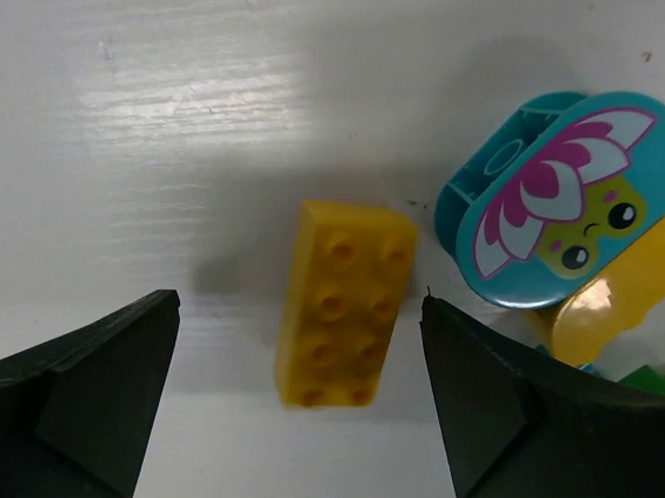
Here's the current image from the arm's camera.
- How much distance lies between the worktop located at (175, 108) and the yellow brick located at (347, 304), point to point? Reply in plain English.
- Straight-line distance, the worktop located at (175, 108) to the yellow brick located at (347, 304): 0.081 meters.
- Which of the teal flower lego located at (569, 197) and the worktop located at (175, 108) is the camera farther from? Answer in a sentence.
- In terms of distance to the camera, between the teal flower lego located at (569, 197) and the worktop located at (175, 108) the larger belongs to the worktop.
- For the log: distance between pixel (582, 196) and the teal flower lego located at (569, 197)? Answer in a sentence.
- The vector from pixel (582, 196) to the teal flower lego located at (569, 197) has a length of 0.003 meters.
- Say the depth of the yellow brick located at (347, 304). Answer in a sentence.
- The camera is separated from the yellow brick located at (347, 304) by 0.134 meters.
